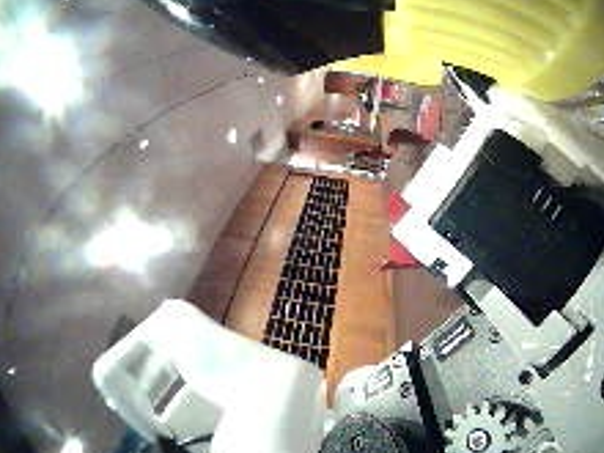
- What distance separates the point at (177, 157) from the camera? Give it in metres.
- Approximately 2.220 m.
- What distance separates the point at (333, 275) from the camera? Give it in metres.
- Approximately 3.047 m.
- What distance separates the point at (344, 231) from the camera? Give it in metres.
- Approximately 3.485 m.
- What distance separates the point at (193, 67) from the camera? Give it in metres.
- Approximately 1.931 m.
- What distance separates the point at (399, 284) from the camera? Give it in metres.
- Approximately 2.677 m.
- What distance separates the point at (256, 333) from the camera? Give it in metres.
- Approximately 2.526 m.
